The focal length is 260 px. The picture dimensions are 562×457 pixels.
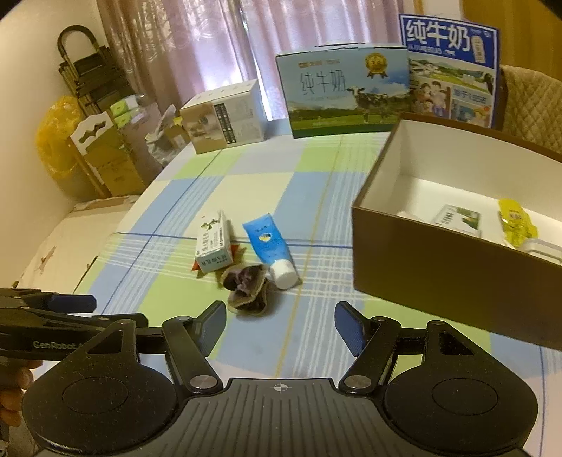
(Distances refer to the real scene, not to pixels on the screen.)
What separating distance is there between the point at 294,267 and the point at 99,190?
141.4 centimetres

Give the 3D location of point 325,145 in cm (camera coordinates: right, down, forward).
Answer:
(9.5, -21.2, 53.2)

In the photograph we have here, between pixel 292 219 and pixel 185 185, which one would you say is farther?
pixel 185 185

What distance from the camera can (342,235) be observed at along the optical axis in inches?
13.84

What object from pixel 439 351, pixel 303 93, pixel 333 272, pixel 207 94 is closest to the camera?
pixel 439 351

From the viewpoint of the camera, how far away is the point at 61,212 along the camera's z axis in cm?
126.3

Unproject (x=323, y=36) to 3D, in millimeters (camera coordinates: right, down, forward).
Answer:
(231, -1127, 1087)

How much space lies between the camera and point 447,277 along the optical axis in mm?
197

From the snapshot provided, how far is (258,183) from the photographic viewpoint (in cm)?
47.8

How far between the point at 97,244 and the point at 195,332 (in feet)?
3.895

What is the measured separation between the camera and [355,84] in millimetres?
462

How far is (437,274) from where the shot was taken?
7.92 inches

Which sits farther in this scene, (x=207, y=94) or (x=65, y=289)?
(x=65, y=289)

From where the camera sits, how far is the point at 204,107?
0.535 m

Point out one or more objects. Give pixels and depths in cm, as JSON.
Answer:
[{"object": "blue plastic tube", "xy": [268, 244], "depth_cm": 35.5}, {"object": "brown cardboard box", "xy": [438, 266], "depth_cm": 19.5}, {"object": "white carton", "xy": [214, 242], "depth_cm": 31.5}]

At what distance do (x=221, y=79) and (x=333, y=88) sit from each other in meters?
1.231

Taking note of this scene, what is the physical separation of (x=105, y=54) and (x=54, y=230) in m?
1.325

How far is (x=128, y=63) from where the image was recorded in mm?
1334
